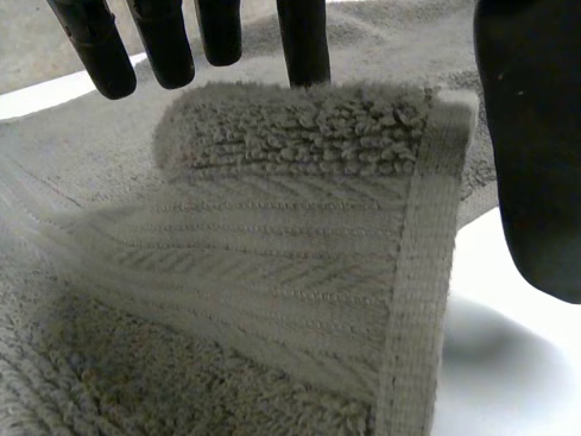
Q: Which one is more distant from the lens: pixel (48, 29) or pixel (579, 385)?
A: Pixel (48, 29)
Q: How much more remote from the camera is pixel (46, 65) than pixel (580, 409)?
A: 46.0 centimetres
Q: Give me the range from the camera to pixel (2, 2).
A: 57.3 centimetres
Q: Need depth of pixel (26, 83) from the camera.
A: 61.5 centimetres
